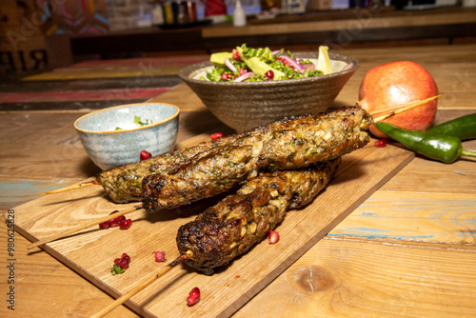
Which one's further back, the point at (115, 242) or the salad greens?
Answer:
the salad greens
Which one's further back, the whole pomegranate or the point at (41, 263)?
Answer:
the whole pomegranate
Give me the direct distance from the whole pomegranate at (398, 93) to the blue ceramic bowl at (127, 134). (Unit: inches)
Answer:
10.6 inches
What's the distance from my viewpoint to the blue ceramic bowl, in inches?
Answer:
20.3 inches
Please give distance of the salad greens at (264, 65) from the point at (115, 242). (Unit: inches)
Answer:
9.3 inches
